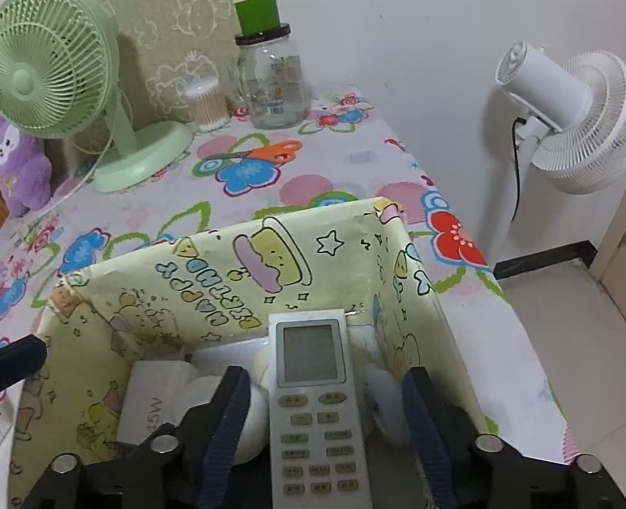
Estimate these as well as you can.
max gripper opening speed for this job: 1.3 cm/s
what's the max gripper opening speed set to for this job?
1.3 cm/s
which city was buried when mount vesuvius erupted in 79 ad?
pompeii was buried by the eruption, along with nearby towns like herculaneum.
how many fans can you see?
there are two fans.
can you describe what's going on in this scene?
a dark gripper is reaching into a yellow cartoon-patterned box that holds a remote and some white items. the box sits on a table with a colorful floral cloth, along with a green fan, a glass jar and a container of cotton swabs. there's a white wall and a light-colored floor off to the right.
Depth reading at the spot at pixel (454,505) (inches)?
around 2.2in
